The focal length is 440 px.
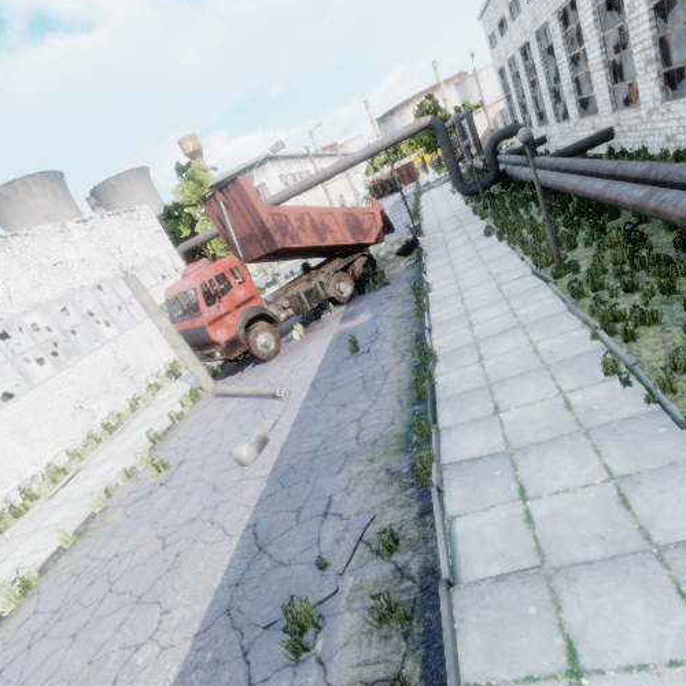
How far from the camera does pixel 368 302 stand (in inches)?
670

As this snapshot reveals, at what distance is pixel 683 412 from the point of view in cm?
524

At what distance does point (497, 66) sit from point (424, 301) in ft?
115

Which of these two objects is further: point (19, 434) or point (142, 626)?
point (19, 434)

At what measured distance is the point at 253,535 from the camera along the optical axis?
6.90 meters

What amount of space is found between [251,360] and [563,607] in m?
14.5

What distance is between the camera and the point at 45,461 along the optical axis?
15201 millimetres

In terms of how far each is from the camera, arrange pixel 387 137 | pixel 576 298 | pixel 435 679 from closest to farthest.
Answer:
1. pixel 435 679
2. pixel 576 298
3. pixel 387 137

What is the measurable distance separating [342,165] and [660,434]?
74.1ft

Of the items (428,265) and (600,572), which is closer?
(600,572)

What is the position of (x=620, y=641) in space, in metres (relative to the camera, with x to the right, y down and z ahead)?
(2.28, 2.45, 3.36)

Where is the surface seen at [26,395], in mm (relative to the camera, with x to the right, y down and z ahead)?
(-11017, 1887, 15545)

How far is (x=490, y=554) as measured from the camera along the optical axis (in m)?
4.60

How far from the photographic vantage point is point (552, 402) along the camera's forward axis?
6553 mm

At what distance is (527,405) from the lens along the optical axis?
6.77m

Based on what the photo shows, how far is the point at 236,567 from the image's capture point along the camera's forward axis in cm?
637

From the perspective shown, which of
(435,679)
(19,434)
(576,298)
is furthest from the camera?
(19,434)

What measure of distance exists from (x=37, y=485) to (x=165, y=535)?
9504mm

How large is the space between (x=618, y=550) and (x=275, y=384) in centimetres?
1032

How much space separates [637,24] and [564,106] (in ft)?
44.0

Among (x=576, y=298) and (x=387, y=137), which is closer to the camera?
(x=576, y=298)

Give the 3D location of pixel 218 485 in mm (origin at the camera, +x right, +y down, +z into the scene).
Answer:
(-2578, 2972, 9010)

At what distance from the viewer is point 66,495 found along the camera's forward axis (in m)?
12.6
